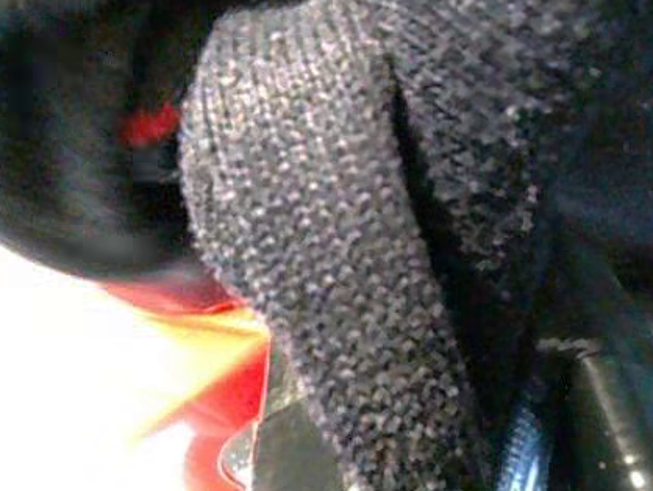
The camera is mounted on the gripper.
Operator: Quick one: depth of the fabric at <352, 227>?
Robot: ~5.1 cm.
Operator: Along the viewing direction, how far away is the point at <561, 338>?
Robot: ~6.0 cm.
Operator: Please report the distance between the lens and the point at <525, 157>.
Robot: ~5.1 cm.
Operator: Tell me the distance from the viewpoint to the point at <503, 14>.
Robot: ~4.8 cm.
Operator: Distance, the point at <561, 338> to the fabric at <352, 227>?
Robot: ~2.4 cm.
